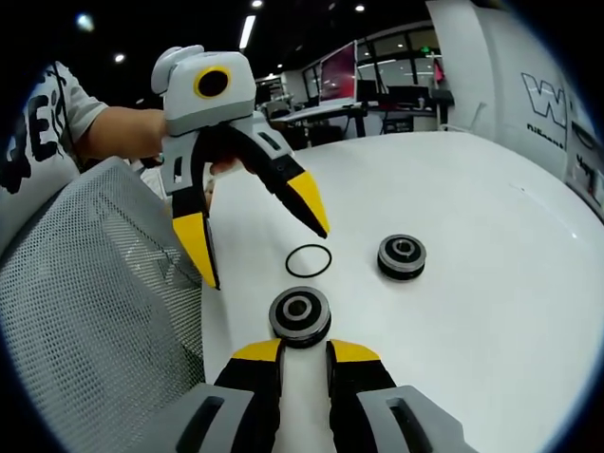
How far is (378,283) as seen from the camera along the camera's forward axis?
0.489ft

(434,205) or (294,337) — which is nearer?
(294,337)

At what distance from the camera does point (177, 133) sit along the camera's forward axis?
12.9 centimetres

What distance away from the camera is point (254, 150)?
5.90 inches

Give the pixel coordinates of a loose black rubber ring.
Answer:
(309,261)

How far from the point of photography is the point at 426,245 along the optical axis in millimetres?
171

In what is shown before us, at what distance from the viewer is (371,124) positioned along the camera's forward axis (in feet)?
5.487

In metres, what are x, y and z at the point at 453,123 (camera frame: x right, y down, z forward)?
(1.691, -1.207, 1.572)

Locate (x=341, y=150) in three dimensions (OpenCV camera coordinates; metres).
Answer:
(0.100, -0.196, 0.483)

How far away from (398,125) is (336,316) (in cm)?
213.9

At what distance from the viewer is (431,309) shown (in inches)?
4.62

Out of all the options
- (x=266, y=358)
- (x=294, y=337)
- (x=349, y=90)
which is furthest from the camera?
(x=349, y=90)

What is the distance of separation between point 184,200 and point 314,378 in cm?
14.1

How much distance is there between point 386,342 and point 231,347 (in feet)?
0.365

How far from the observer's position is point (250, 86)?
5.21 inches

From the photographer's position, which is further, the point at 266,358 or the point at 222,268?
the point at 222,268

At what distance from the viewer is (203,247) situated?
0.355 ft

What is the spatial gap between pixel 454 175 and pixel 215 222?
1.421 ft
